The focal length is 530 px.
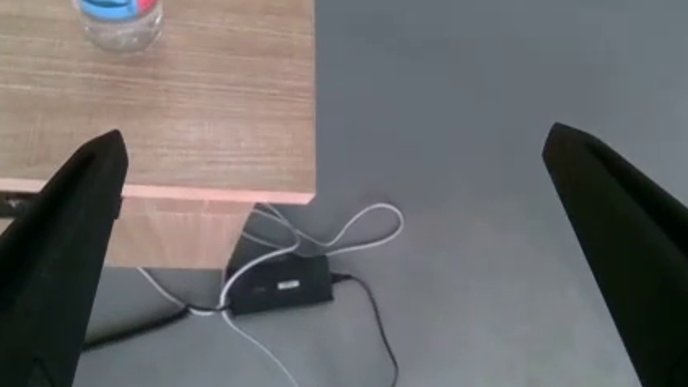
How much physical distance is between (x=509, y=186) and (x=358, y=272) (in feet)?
1.43

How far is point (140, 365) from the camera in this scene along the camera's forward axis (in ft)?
3.26

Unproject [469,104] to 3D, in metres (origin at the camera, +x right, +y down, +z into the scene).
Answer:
(0.306, -0.220, 1.336)

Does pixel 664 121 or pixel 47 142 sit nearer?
pixel 47 142

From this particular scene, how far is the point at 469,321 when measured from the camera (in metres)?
1.20

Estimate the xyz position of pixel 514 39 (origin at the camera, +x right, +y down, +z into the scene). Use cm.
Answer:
(44.3, -40.3, 141.6)

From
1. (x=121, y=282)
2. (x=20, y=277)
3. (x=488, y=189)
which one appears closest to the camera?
(x=20, y=277)

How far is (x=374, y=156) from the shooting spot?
1242 millimetres

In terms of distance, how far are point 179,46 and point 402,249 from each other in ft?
2.94

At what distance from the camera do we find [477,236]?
4.120ft

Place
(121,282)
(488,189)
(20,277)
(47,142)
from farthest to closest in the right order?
1. (488,189)
2. (121,282)
3. (47,142)
4. (20,277)

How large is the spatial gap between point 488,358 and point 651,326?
3.865 feet

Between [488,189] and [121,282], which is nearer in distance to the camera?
[121,282]

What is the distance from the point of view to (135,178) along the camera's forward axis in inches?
13.41

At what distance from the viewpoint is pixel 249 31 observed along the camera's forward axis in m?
0.39

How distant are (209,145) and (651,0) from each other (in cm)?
162.0

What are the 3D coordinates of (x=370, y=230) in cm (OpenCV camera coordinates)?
(5.5, 8.0, 119.3)

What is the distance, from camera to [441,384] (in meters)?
1.15

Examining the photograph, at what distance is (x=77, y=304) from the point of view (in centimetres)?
8.9

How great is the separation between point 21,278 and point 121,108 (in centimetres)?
30.0

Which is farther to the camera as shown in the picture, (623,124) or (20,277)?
(623,124)

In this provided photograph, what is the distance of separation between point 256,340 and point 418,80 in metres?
0.72

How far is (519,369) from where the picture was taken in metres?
1.20
